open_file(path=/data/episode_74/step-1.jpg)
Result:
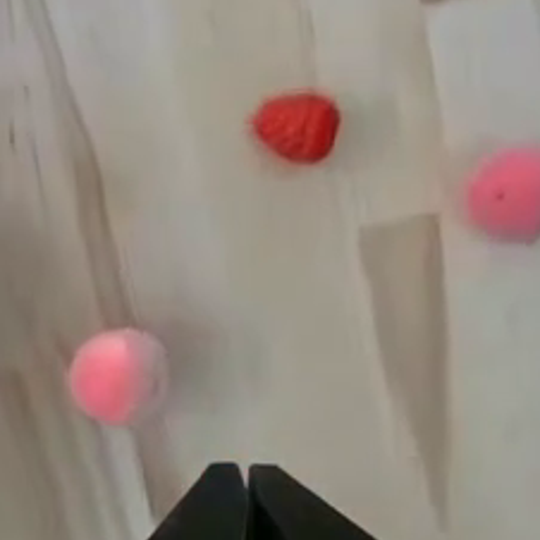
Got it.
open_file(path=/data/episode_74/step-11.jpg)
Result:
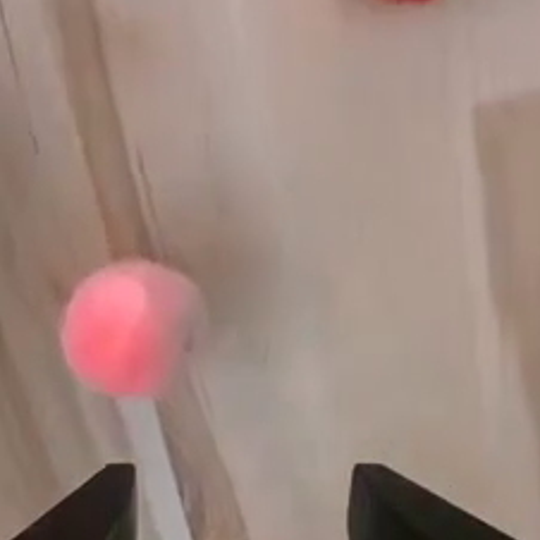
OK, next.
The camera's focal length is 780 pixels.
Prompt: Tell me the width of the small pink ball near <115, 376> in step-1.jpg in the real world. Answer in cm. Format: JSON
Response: {"value_cm": 3.1}

